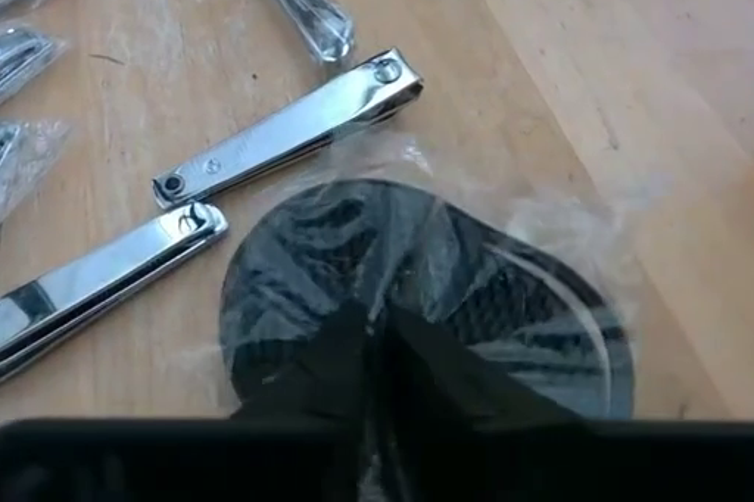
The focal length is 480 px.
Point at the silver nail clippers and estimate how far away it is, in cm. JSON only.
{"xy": [277, 127], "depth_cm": 12.1}
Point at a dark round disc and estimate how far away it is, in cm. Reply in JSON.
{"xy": [441, 303], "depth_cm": 10.5}
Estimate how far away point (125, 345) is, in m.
0.103
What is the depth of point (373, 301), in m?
0.105
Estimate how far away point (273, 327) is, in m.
0.104
